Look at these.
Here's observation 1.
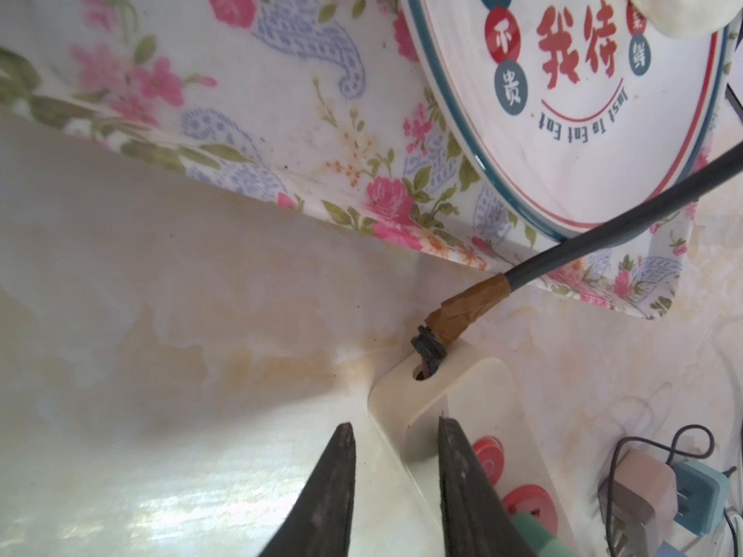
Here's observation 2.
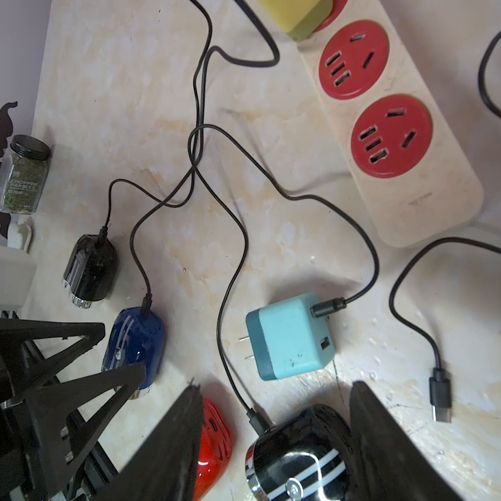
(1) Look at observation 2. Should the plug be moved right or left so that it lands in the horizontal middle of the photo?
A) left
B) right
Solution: A)
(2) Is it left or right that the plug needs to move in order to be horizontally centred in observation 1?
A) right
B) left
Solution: B)
